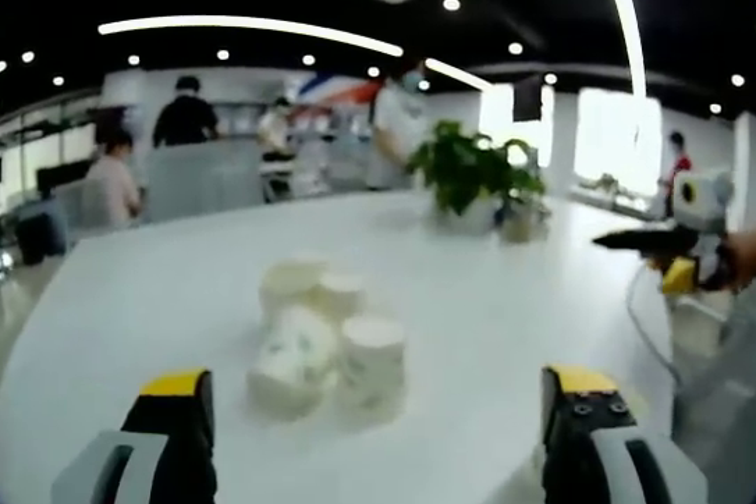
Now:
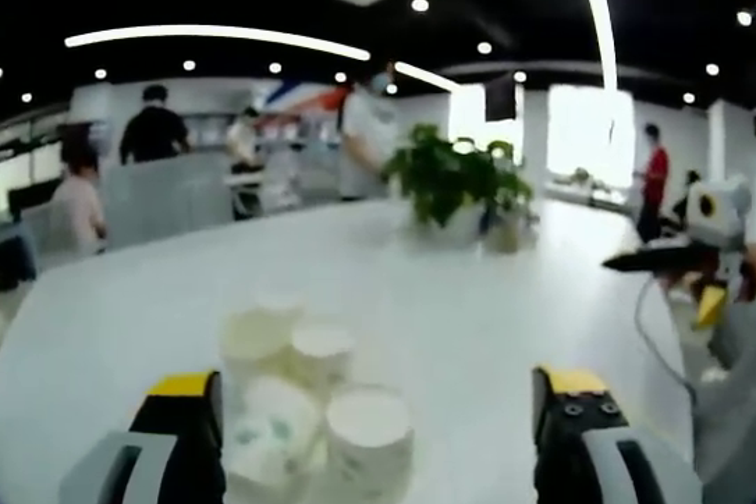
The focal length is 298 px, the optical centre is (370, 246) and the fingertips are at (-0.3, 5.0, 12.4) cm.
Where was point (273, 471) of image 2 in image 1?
[294, 376]
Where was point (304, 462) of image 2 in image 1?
[319, 377]
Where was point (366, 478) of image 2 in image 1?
[368, 382]
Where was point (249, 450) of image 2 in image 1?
[277, 357]
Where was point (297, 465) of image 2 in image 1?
[314, 375]
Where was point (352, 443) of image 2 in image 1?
[359, 345]
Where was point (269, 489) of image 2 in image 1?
[290, 390]
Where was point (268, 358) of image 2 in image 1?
[298, 293]
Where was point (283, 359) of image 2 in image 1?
[311, 294]
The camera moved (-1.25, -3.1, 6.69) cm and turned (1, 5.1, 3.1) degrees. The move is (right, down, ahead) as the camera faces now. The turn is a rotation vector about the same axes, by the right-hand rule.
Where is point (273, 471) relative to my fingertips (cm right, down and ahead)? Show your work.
In image 1: (294, 376)
Lens distortion: too large to triangulate
Depth by eye ~ 13.9 cm
Right of the camera ~ -6.1 cm
Down from the camera ~ 14.1 cm
From the fingertips = (right, down, depth) - fingertips = (-6.1, 14.1, 13.9) - (-0.3, 5.0, 12.4) = (-5.8, 9.1, 1.5) cm
Between the fingers? no
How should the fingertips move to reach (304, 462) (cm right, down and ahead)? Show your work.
In image 1: (319, 377)
Lens distortion: too large to triangulate
Depth by eye ~ 16.5 cm
Right of the camera ~ -4.7 cm
Down from the camera ~ 15.3 cm
From the fingertips = (right, down, depth) - fingertips = (-4.7, 15.3, 16.5) - (-0.3, 5.0, 12.4) = (-4.4, 10.3, 4.1) cm
Between the fingers? no
